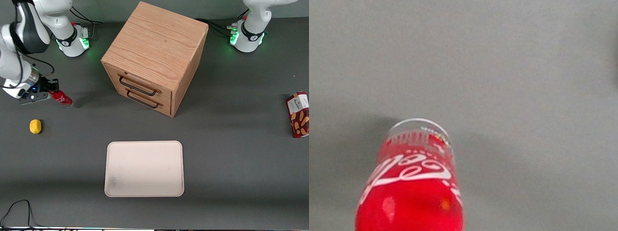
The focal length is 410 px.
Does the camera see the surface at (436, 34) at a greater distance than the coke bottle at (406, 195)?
yes

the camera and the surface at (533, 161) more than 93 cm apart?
no

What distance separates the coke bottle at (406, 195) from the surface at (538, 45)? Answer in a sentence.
They're about 22.4 cm apart.

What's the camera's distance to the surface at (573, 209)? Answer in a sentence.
The surface at (573, 209) sits about 39.7 cm away.

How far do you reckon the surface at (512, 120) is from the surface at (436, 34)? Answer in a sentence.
That's roughly 10.1 cm.

